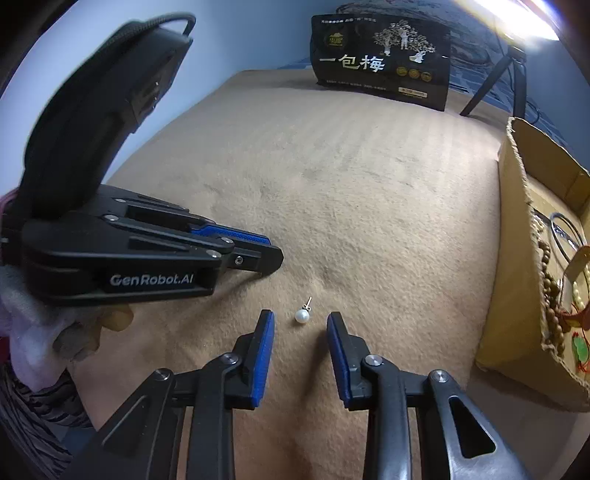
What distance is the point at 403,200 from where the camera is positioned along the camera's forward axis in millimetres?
177

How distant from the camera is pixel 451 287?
0.13 m

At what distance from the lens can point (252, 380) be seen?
0.229ft

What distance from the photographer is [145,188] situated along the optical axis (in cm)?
28.4

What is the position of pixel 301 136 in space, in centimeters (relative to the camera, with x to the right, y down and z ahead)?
(0.6, -14.8, 25.3)

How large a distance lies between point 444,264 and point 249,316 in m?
0.15

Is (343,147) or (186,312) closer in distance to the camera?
(186,312)

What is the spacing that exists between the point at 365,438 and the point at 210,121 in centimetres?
48.2

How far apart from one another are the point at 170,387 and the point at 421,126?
0.34 metres

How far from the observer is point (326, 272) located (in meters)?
0.16

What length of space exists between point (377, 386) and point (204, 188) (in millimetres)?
253

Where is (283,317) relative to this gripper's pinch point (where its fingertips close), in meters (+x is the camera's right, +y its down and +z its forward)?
(-0.010, 0.005, 0.022)

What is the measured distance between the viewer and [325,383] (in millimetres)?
125

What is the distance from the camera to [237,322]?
156mm

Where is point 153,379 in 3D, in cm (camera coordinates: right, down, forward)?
(-5.1, 4.4, 6.1)

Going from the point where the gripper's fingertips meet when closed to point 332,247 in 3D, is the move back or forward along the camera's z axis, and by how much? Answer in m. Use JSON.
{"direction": "forward", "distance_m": 0.040}

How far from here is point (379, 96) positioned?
0.939 ft

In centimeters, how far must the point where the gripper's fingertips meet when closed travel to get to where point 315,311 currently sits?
2.2

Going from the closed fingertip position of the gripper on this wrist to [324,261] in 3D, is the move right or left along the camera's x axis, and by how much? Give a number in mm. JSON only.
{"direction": "right", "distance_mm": 19}

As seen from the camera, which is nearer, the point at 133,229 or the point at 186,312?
the point at 133,229

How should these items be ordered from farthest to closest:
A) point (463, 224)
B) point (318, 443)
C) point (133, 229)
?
point (463, 224)
point (318, 443)
point (133, 229)

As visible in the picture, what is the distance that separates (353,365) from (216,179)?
0.24 meters

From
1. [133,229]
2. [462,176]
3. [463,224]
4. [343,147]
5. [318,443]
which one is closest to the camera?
[133,229]

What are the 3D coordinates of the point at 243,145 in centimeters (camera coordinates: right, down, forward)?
(-7.0, -14.6, 26.9)

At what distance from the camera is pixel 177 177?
0.889 ft

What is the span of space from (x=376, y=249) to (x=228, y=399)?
0.453ft
